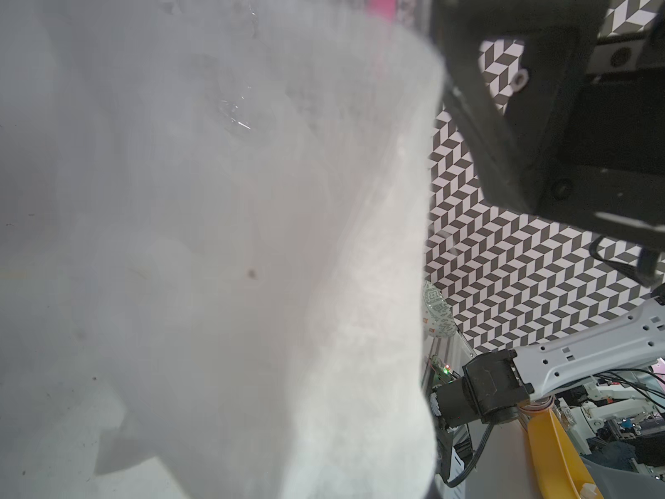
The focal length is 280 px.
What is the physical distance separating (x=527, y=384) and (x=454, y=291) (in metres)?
0.34

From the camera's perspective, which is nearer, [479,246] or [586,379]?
[586,379]

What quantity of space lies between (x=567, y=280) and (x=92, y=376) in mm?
757

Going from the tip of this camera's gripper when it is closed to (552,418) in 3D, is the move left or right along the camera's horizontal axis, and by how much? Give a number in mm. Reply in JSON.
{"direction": "right", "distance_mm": 505}

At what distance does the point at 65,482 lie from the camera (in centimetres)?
16.2

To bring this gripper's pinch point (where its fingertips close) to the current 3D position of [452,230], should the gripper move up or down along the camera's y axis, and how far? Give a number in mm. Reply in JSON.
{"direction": "up", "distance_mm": 98}

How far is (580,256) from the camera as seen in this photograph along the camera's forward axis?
21.11 inches

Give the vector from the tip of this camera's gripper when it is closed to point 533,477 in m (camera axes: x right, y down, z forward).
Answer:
(0.437, 0.419, 0.460)

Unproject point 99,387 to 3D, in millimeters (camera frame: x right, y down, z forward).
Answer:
(-150, 85, 192)

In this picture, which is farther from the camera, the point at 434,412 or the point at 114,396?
the point at 434,412

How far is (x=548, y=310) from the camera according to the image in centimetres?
58.7

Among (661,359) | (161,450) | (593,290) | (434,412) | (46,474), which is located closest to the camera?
(46,474)

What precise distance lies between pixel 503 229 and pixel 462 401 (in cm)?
37.7

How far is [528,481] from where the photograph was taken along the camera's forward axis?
521mm

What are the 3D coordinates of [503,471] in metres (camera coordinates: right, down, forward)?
(0.322, 0.394, 0.476)

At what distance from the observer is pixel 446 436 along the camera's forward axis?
0.40 metres

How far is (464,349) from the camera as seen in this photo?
2.118 feet

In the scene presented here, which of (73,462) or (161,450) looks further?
(161,450)

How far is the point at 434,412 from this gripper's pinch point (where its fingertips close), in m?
0.40

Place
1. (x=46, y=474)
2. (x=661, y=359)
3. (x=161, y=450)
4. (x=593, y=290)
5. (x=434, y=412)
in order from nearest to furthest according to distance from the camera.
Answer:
(x=46, y=474) → (x=161, y=450) → (x=661, y=359) → (x=434, y=412) → (x=593, y=290)

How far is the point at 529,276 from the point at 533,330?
0.13m

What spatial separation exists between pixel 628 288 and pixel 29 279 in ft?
2.80

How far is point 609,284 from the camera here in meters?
0.52

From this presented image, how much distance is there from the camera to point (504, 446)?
0.53 meters

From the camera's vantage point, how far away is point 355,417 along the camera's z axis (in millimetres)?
137

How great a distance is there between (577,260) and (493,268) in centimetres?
16.1

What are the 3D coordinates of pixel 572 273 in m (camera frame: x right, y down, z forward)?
(0.516, 0.047, 0.549)
